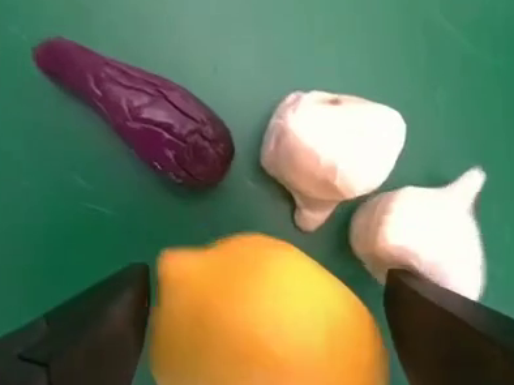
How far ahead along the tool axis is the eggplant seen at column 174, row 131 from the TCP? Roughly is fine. 1 centimetre
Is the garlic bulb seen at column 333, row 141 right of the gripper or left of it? Right
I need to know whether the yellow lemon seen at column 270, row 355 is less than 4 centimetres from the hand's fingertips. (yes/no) Yes
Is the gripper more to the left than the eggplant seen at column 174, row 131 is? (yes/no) No
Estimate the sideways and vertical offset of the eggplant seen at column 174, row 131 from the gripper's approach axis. Left: 2.5 centimetres; up: 3.7 centimetres
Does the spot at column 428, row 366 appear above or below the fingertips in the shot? Below
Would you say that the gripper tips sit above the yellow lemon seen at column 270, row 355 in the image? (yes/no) Yes
